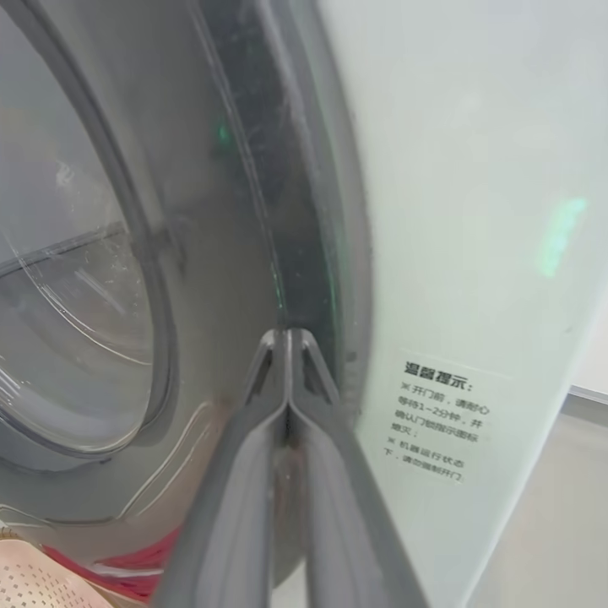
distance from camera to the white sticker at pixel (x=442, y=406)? approx. 14.5 centimetres
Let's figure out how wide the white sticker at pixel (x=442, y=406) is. approx. 4.0 centimetres
